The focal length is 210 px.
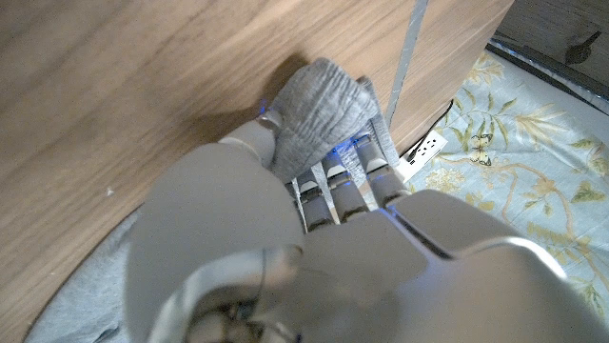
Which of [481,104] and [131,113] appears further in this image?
[481,104]

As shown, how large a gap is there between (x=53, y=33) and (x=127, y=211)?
0.092m

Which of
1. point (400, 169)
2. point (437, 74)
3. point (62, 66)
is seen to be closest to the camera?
point (62, 66)

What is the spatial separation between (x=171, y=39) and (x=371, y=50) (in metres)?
0.147

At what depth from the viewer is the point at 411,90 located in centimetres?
28.4

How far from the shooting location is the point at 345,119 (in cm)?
11.7

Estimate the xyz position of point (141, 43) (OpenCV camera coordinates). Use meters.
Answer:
(-0.061, -0.047, 0.083)

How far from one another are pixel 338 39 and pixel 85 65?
132 millimetres

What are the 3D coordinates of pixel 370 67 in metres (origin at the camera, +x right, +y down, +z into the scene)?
(0.063, -0.089, 0.189)

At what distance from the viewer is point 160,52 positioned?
0.289 ft

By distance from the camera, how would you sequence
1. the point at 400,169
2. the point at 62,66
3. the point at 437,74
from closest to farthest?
the point at 62,66 → the point at 437,74 → the point at 400,169

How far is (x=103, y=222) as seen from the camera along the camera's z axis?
0.127 meters

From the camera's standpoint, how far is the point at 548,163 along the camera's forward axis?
1.662 feet

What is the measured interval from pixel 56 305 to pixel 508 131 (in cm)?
82.2

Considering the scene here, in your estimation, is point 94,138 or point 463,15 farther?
point 463,15

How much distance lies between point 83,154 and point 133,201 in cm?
4.0

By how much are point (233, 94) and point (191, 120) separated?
0.027m

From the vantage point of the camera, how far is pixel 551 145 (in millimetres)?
510

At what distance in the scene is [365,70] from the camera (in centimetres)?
18.8

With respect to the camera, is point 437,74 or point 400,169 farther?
point 400,169

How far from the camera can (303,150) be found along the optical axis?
122 millimetres

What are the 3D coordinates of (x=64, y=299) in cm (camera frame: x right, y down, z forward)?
(-15.6, 7.5, 14.2)

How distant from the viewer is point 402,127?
37.0 centimetres
